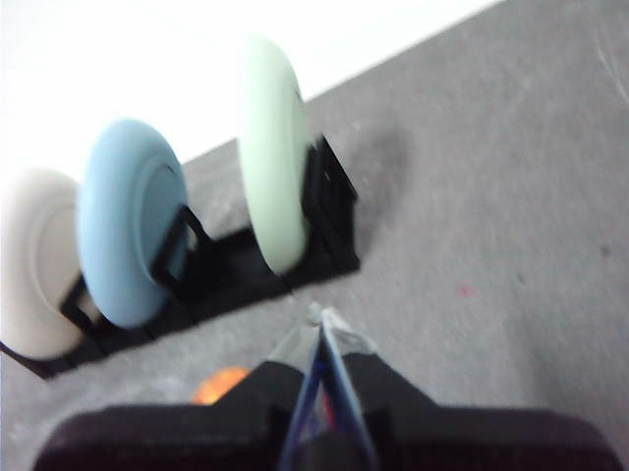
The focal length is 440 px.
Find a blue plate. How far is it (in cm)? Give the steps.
Pixel: (132, 196)
Edges: (107, 318), (148, 126)
Size in the image = sqrt((148 - 107)^2 + (318 - 126)^2) = 196 px
Real size: about 18.0 cm
Distance = focal length * real size / size in the image = 440 * 18.0 / 196 = 40.4 cm
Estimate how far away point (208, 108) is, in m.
0.805
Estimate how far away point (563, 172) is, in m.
0.353
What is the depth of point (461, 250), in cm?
34.6
